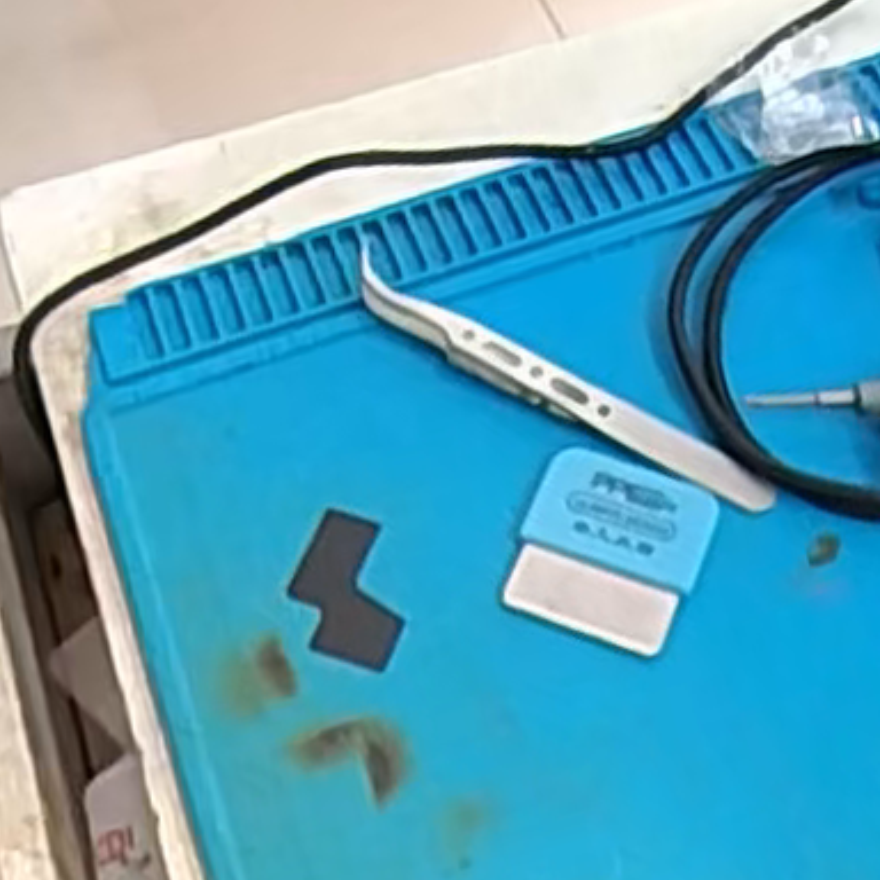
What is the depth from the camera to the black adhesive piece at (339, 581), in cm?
34.5
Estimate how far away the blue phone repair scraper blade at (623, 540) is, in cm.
35.0
